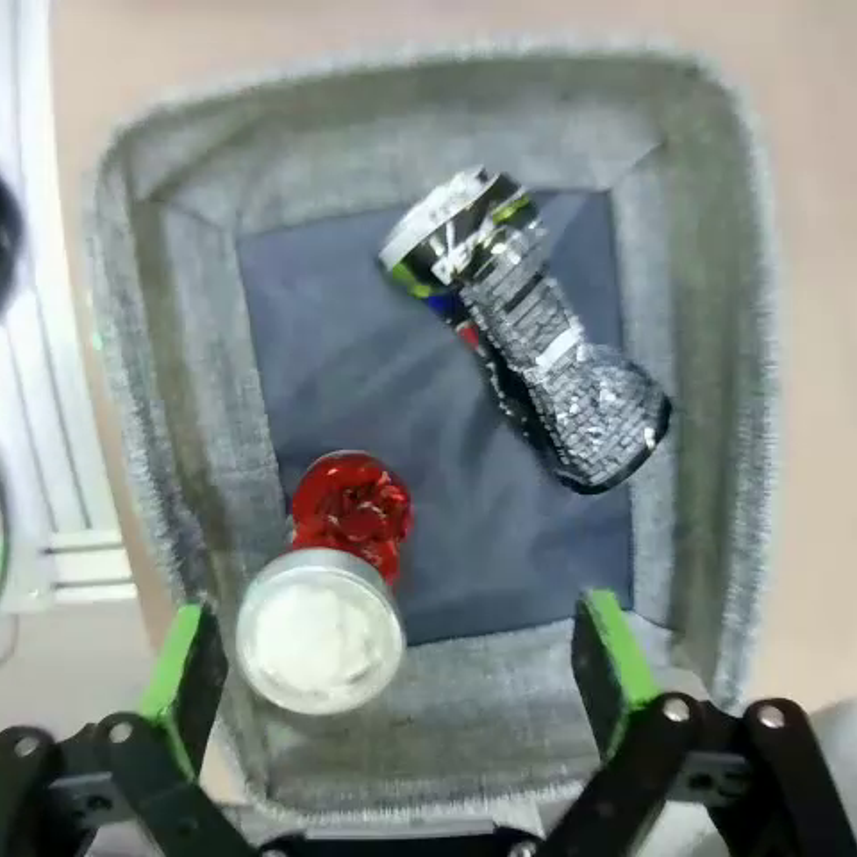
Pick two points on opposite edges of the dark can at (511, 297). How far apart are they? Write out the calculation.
Real size ≈ 13.5 cm
Edge pixels: (427, 196), (646, 458)
Size in pixels = sqrt((646 - 427)^2 + (458 - 196)^2) = 341 px
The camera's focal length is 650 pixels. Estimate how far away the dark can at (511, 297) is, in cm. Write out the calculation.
Distance = focal length * real size / size in pixels = 650 * 13.5 / 341 = 25.7 cm
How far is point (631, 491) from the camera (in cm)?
29.0
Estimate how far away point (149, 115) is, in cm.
17.6
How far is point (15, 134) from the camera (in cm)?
36.9
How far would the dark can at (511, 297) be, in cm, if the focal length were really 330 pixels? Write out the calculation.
Distance = focal length * real size / size in pixels = 330 * 13.5 / 341 = 13.1 cm
